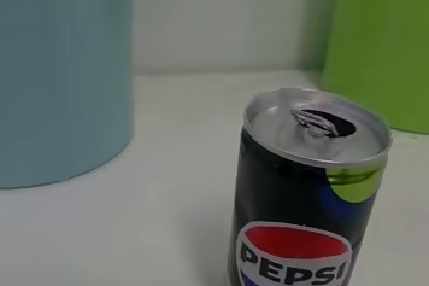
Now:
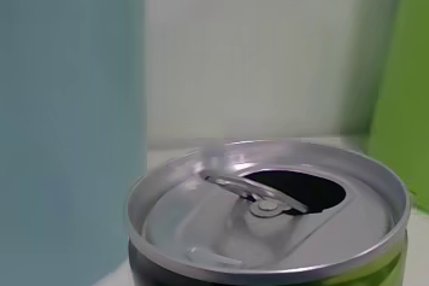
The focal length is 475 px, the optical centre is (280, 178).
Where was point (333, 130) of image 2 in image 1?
[294, 65]
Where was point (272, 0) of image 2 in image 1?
out of view
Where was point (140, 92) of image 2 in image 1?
[131, 0]
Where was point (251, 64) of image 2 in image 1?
out of view
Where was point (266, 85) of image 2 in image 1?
[233, 19]
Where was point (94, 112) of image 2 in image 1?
[98, 7]
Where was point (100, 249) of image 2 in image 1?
[100, 137]
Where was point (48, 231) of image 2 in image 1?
[59, 112]
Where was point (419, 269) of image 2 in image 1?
hidden
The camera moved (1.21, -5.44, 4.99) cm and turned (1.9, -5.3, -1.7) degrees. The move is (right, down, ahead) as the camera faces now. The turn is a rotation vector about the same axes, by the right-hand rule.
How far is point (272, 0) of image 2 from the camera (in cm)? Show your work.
In image 1: out of view, so can't triangulate
Estimated depth ≈ 34.6 cm
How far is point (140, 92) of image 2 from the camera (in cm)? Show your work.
In image 1: (131, 0)
Lens distortion: small
Corrected for the turn = (131, 0) rotated by (-1.9, 5.3, 1.7) degrees = (184, 18)
Shift in y = 18 - 92 = -74 px
Pixels from centre = 18 - 178 = -160 px
Depth = (focal length × move down - pixels from centre × move ahead) / shift = (475 × (-5.44) - (-160) × 4.99) / (-74) = (-2584 - (-798.4)) / (-74) = -1785.6 / (-74) = 24.1 cm
